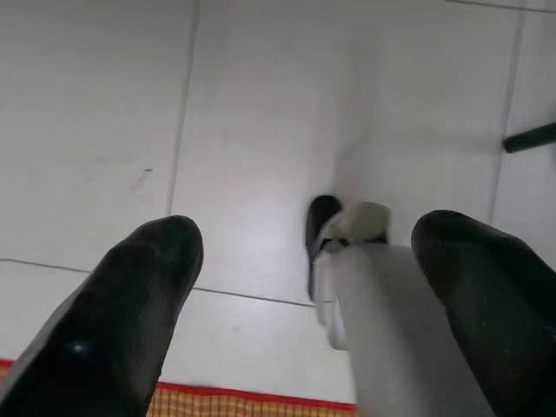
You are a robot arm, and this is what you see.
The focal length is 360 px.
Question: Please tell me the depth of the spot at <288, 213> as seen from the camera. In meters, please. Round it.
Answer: 0.62

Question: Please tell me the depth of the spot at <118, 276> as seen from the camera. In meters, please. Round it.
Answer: 0.06

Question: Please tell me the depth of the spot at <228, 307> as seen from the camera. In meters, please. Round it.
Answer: 0.65

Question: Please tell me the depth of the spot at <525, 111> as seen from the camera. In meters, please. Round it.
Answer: 0.62

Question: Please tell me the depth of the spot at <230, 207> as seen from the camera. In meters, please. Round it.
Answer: 0.62

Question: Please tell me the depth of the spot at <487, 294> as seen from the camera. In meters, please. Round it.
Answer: 0.07

